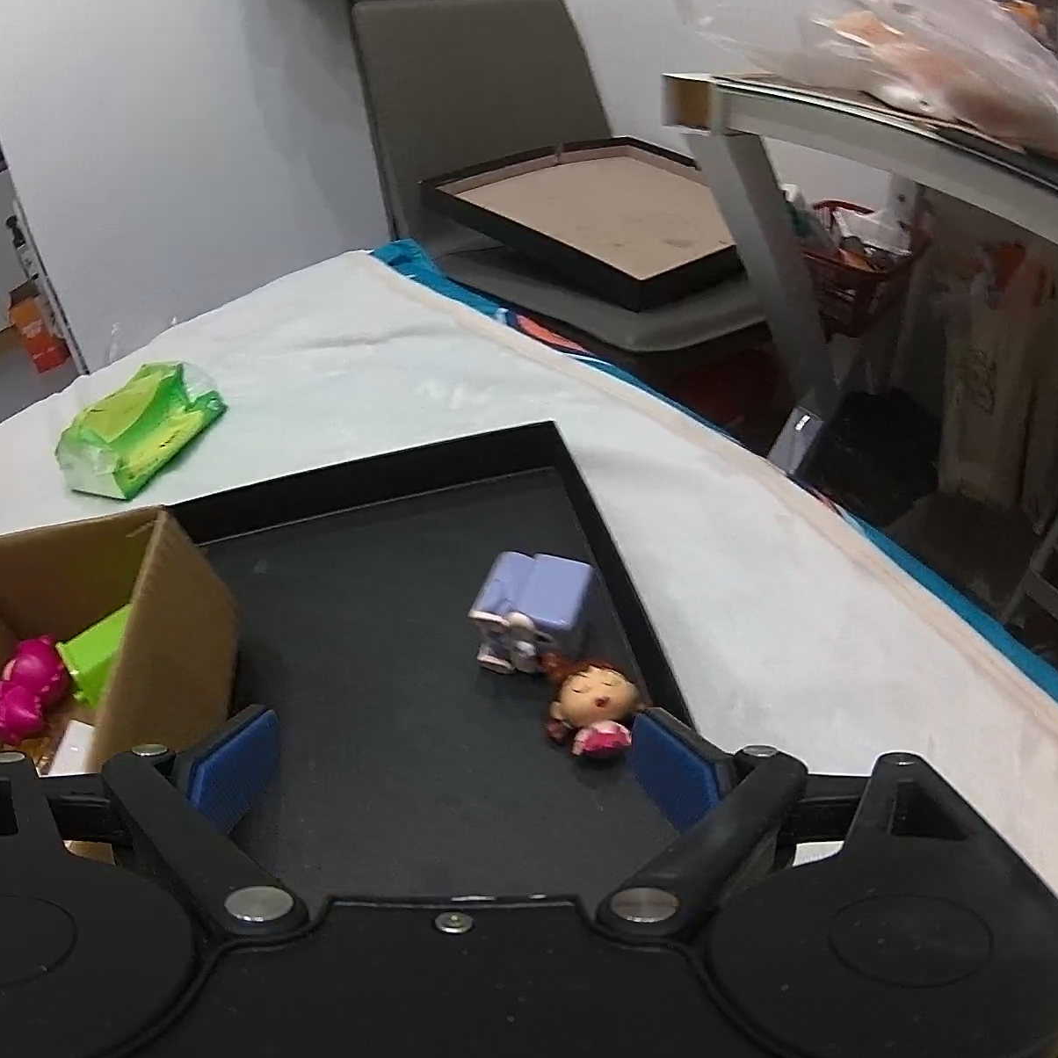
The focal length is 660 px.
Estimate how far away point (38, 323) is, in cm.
169.2
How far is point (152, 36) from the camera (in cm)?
99.2
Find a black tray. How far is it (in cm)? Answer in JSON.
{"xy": [423, 777], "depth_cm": 26.9}
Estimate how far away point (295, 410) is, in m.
0.500
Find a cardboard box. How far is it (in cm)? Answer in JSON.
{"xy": [37, 583], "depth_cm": 28.6}
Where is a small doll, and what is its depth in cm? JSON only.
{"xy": [593, 706], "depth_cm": 25.2}
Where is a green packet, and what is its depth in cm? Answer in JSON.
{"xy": [119, 439], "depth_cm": 46.1}
